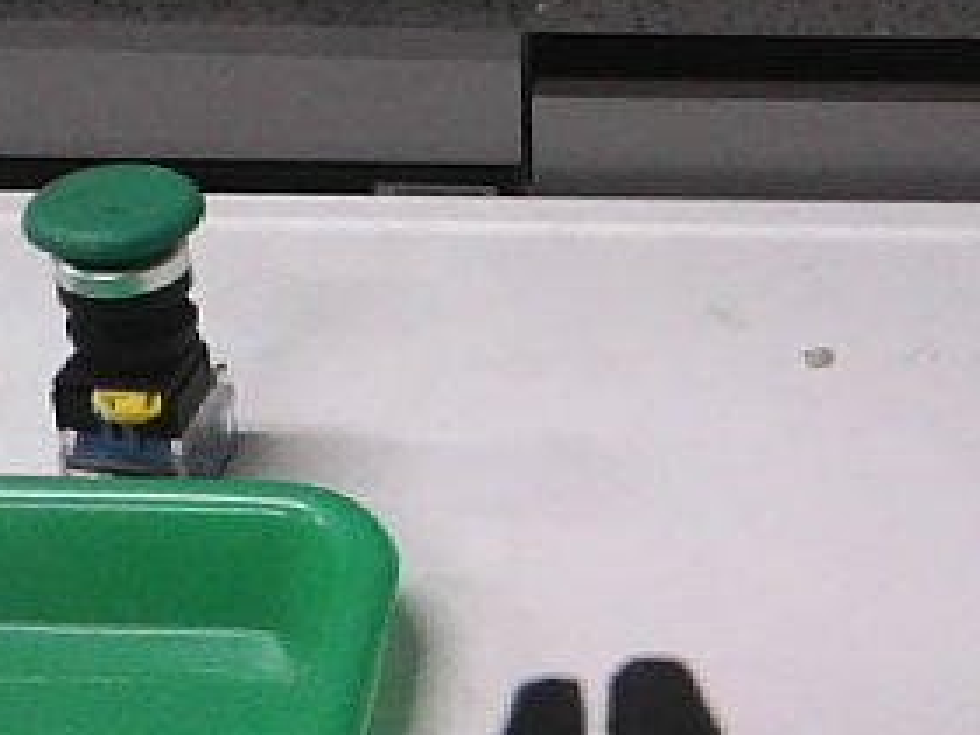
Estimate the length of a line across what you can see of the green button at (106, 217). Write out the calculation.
Physical span ≈ 3.7 cm
Edges: (22, 217), (201, 217)
Span in the image = 201 - 22 = 179 px
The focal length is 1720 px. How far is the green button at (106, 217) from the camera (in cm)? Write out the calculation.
Depth = focal length × physical span / span in the image = 1720 × 3.7 / 179 = 35.6 cm
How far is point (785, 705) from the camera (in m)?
0.353
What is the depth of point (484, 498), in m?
0.412
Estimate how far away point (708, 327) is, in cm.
47.9
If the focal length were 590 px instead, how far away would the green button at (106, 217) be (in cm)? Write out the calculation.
Depth = focal length × physical span / span in the image = 590 × 3.7 / 179 = 12.2 cm
